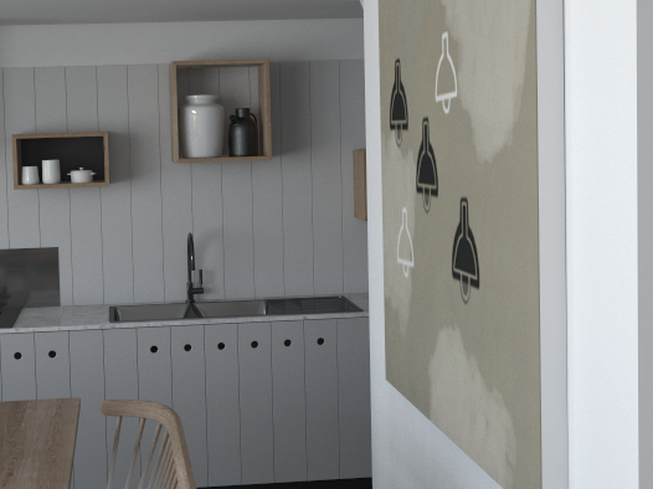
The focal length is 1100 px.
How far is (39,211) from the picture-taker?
210 inches

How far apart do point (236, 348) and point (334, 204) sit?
3.32ft

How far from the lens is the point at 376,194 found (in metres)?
3.85

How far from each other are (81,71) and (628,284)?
3830 mm

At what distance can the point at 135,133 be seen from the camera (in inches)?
212

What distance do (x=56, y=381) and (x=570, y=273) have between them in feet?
10.4

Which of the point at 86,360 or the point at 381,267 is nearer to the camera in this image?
the point at 381,267

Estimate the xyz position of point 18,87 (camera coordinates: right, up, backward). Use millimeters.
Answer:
(-1516, 770, -5247)

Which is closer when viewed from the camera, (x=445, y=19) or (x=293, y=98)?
(x=445, y=19)

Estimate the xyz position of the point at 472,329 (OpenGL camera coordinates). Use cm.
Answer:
(35, -20, -270)

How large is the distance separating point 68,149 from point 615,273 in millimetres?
3759

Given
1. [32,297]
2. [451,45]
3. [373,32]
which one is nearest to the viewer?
[451,45]

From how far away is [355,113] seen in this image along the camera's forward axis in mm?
5584

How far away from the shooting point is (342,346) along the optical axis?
5107 millimetres

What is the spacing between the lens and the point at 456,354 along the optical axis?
112 inches

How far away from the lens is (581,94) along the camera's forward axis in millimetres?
2163

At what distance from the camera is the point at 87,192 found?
537cm

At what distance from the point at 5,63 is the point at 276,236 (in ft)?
5.26

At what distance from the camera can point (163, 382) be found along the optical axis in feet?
16.3

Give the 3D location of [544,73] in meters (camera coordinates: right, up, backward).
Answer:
(0.43, 0.34, -2.23)

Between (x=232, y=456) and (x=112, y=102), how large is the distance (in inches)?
71.2

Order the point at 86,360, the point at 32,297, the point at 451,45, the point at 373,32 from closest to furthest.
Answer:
the point at 451,45 < the point at 373,32 < the point at 86,360 < the point at 32,297

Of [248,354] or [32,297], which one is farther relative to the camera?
[32,297]
